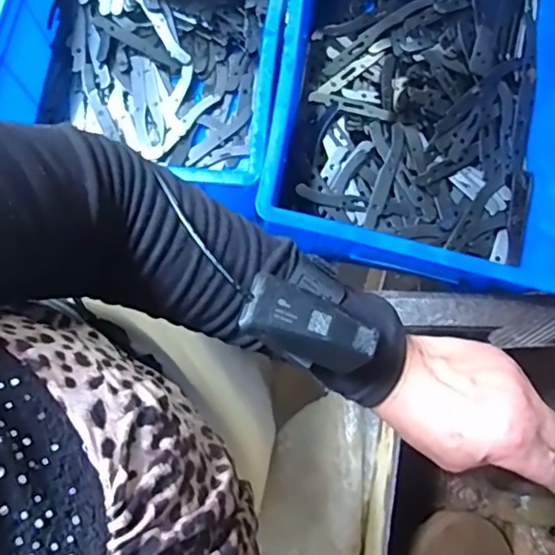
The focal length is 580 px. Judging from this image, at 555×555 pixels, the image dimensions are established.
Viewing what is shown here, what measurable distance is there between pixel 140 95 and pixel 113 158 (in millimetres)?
425

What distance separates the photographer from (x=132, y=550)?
20.2cm

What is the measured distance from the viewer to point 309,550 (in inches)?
20.83

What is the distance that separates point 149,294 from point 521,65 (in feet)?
1.694

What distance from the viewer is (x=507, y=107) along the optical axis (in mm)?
626

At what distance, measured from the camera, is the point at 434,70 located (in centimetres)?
63.0

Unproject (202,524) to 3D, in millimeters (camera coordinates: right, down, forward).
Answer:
(-27, 87, 221)

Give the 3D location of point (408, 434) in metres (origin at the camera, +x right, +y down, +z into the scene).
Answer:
(0.081, 0.095, 0.370)

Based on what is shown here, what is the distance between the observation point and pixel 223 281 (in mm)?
318

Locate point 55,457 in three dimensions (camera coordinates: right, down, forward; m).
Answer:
(-0.074, 0.059, 0.203)

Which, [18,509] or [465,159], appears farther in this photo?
[465,159]

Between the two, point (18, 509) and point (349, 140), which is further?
point (349, 140)

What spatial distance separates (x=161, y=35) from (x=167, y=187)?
45.0cm

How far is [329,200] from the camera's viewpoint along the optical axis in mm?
616

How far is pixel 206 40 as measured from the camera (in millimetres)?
691

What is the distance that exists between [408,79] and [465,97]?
0.067 meters

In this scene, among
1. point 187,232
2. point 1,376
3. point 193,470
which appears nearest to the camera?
point 1,376

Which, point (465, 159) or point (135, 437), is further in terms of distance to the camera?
point (465, 159)

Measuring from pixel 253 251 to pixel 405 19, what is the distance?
47.3 centimetres

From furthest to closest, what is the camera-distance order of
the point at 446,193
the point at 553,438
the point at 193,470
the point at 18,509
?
the point at 446,193, the point at 553,438, the point at 193,470, the point at 18,509

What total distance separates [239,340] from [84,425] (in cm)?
14.7

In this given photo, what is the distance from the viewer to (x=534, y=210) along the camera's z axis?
1.971ft

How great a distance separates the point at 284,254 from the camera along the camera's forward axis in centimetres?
34.5
